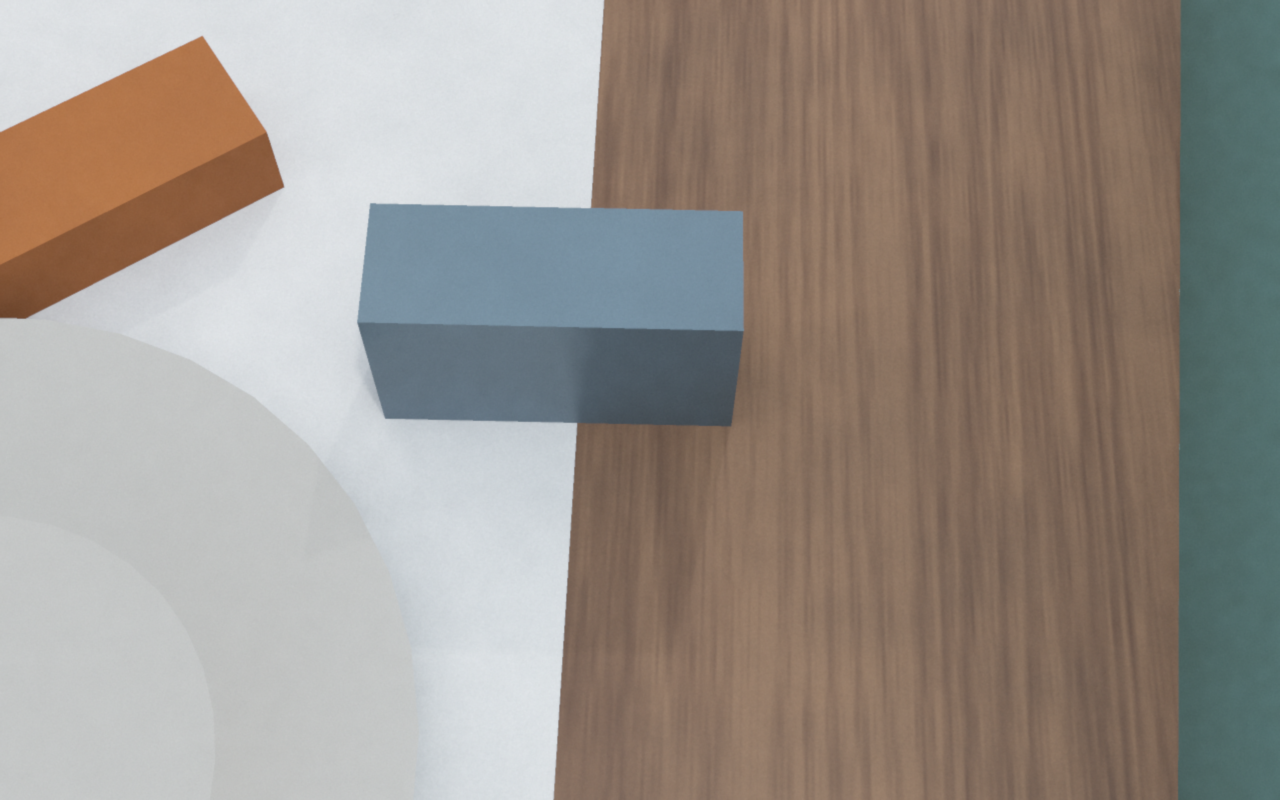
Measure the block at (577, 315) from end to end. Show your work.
Physical size ≈ 8.7 cm
Endpoints: (358, 310), (743, 319)
Apparent size = √((743 - 358)² + (319 - 310)²) = 385 px
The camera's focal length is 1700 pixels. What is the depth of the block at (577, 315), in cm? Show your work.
Depth = focal length · physical size / apparent size = 1700 · 8.7 / 385 = 38.4 cm
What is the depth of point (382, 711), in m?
0.377
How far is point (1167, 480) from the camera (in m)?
0.421
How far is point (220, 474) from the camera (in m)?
0.405
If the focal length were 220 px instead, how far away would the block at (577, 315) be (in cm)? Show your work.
Depth = focal length · physical size / apparent size = 220 · 8.7 / 385 = 5.0 cm
